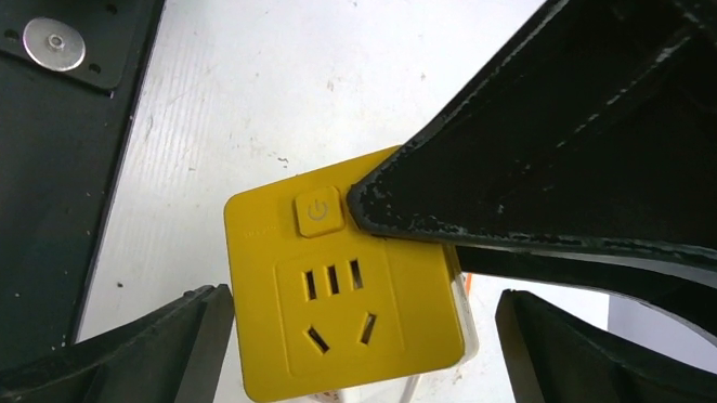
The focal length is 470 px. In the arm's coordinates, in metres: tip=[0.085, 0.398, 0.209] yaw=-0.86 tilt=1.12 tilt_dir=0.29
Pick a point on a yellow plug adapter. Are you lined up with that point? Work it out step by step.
Yellow plug adapter: at (354, 314)
Going straight down, the gripper lands at: (362, 295)
Gap right in the image ≈ -0.023 m
Gap up in the image ≈ -0.004 m
Image right, in the arm's axes = (cos(yaw), sin(yaw)) = (cos(-0.86), sin(-0.86)) = (0.652, -0.758)
Image up, in the arm's axes = (-sin(yaw), cos(yaw)) = (0.758, 0.652)
Move = gap right * image right + gap up * image up = -0.023 * (0.652, -0.758) + (-0.004) * (0.758, 0.652) = (-0.018, 0.015) m
Goal = tip + move = (0.085, 0.398) + (-0.018, 0.015) = (0.067, 0.413) m
Distance to move = sqrt((-0.018)^2 + 0.015^2) = 0.023 m
Lined up (within 0.02 m)? 0.023 >= 0.02, so no
